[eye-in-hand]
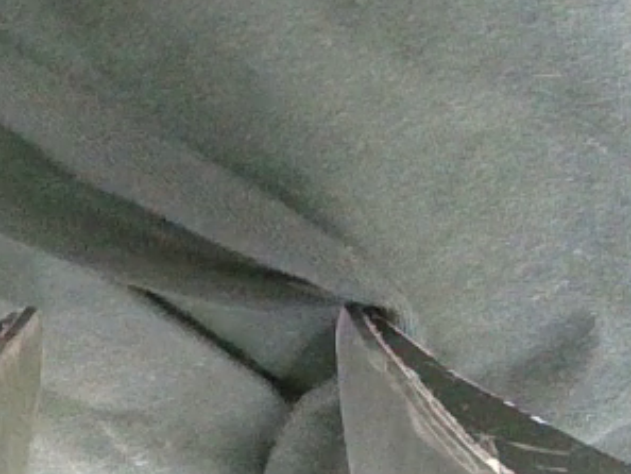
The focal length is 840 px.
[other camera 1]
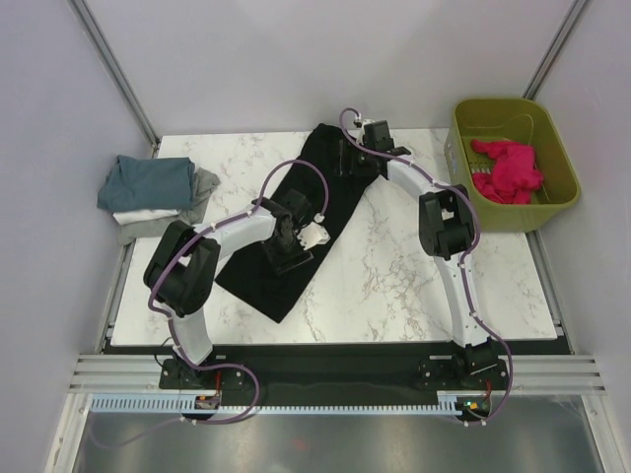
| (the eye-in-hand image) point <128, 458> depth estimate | 17.8 cm |
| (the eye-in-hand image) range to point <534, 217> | 14.9 cm |
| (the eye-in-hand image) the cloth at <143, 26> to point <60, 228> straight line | 3.9 cm |
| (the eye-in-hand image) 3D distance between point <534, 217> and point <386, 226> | 2.5 cm |
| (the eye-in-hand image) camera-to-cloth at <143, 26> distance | 11.8 cm |
